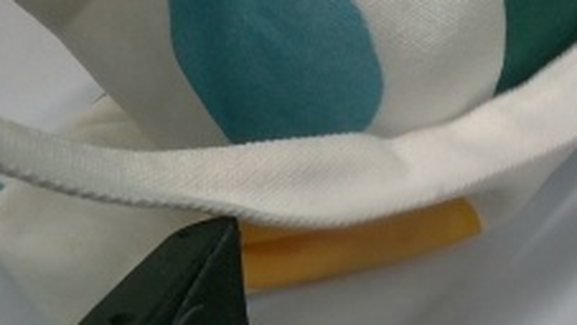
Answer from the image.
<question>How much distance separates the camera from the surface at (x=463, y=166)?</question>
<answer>4.2 in.</answer>
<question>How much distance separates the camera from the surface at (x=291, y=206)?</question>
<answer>3.9 in.</answer>
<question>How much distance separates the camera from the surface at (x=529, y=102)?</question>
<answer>4.3 in.</answer>
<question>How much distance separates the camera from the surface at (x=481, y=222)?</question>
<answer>7.6 in.</answer>
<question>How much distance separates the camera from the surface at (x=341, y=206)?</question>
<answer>4.0 in.</answer>
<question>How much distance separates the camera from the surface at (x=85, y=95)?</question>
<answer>10.4 in.</answer>
